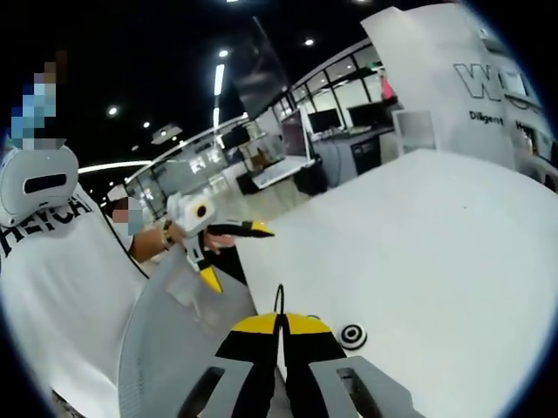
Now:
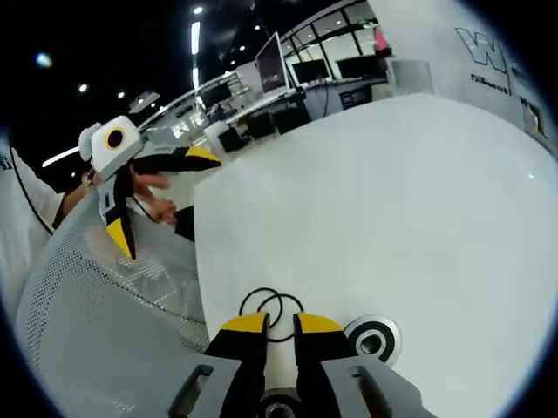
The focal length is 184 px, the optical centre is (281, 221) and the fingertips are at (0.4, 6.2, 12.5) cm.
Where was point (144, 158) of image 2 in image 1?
[219, 225]
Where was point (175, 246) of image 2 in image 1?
[238, 288]
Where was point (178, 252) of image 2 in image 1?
[240, 292]
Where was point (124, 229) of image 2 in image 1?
[215, 275]
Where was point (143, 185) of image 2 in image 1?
[211, 242]
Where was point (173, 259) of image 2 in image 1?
[237, 297]
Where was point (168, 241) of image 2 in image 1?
[233, 285]
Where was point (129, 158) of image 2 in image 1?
[208, 224]
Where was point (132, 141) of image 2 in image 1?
[211, 213]
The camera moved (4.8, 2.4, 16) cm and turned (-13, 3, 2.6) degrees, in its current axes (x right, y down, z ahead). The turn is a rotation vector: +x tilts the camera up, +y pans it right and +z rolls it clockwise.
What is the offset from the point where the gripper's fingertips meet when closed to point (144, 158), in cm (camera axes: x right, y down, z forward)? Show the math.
Same point in image 1: (219, 225)
Lens distortion: too large to triangulate
Depth ~ 18.0 cm
Right of the camera ~ -17.8 cm
Down from the camera ~ -8.3 cm
Offset = (right, down, depth) - fingertips = (-17.8, -8.3, 18.0) - (0.4, 6.2, 12.5) = (-18.2, -14.5, 5.5) cm
Would closing now pinch that exact spot? no
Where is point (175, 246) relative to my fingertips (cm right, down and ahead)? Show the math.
Same point in image 1: (238, 288)
Lens distortion: too large to triangulate
Depth ~ 24.8 cm
Right of the camera ~ -16.2 cm
Down from the camera ~ 3.9 cm
Offset = (right, down, depth) - fingertips = (-16.2, 3.9, 24.8) - (0.4, 6.2, 12.5) = (-16.6, -2.3, 12.3) cm
Would closing now pinch that exact spot? no
